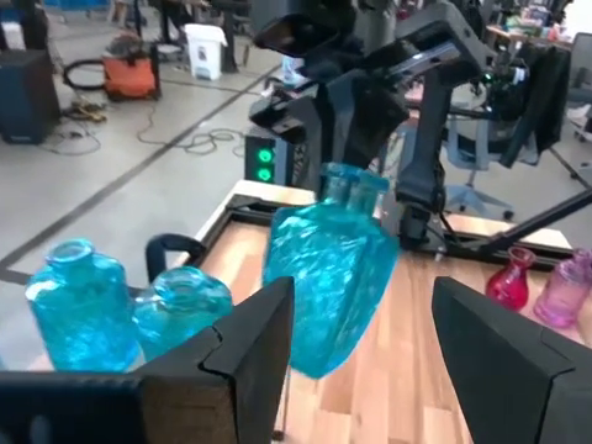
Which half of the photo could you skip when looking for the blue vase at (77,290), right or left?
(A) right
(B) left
(A) right

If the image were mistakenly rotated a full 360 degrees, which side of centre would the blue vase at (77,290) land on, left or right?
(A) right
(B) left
(B) left

